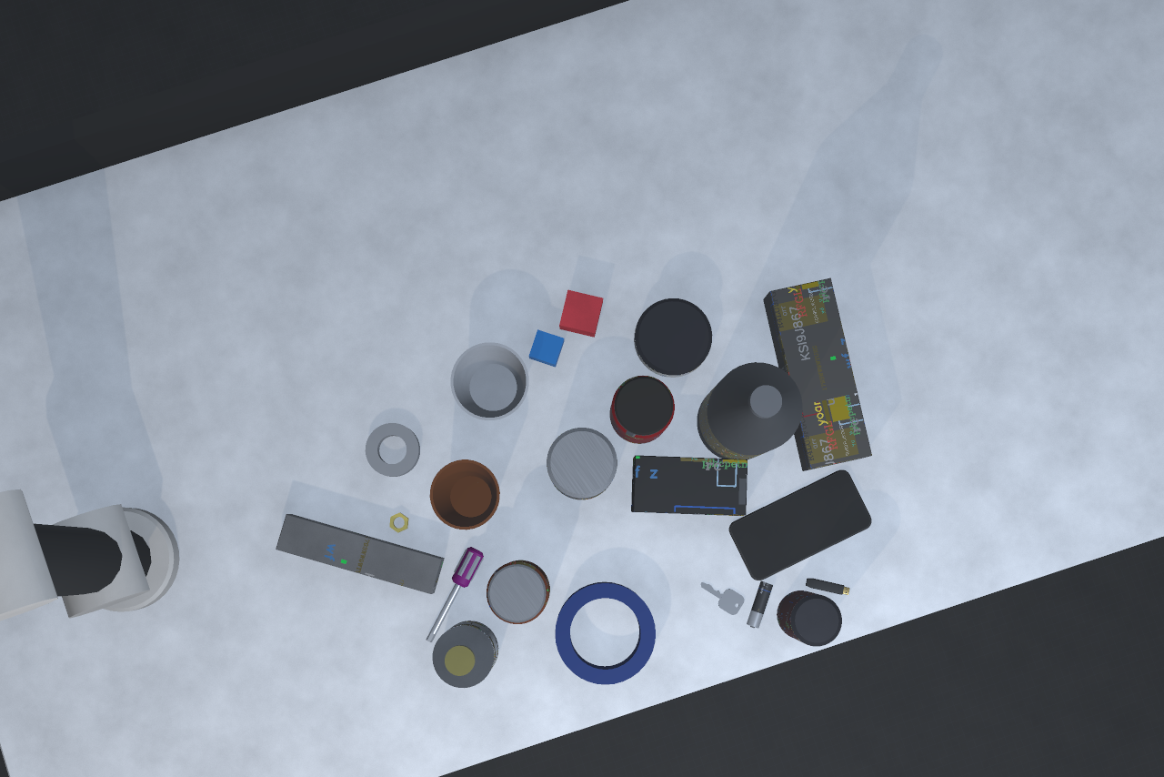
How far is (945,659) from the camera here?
2.830 meters

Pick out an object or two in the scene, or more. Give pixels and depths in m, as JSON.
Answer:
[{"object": "bottle", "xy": [749, 412], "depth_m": 1.683}]

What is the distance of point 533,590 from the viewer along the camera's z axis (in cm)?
182.8

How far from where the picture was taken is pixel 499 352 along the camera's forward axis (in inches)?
75.45

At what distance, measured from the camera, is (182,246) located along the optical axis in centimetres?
198.3

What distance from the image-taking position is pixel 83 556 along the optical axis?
1625mm

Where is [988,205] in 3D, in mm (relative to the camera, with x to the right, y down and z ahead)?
(456, -205, 1989)

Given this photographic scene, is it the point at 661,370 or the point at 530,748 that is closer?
the point at 661,370

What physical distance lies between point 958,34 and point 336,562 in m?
0.910

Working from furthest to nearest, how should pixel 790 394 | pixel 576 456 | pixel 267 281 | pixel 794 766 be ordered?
pixel 794 766 → pixel 267 281 → pixel 576 456 → pixel 790 394

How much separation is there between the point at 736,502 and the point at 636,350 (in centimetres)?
20.9

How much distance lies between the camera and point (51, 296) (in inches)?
77.87

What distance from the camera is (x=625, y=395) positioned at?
183.2 centimetres

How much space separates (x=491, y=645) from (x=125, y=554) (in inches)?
15.09

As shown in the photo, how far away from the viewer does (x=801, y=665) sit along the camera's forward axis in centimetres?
282.9

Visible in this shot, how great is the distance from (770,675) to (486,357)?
43.07 inches

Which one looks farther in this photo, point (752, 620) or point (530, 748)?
point (530, 748)

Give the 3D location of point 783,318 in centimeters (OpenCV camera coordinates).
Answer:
(21.6, -7.5, 190.8)
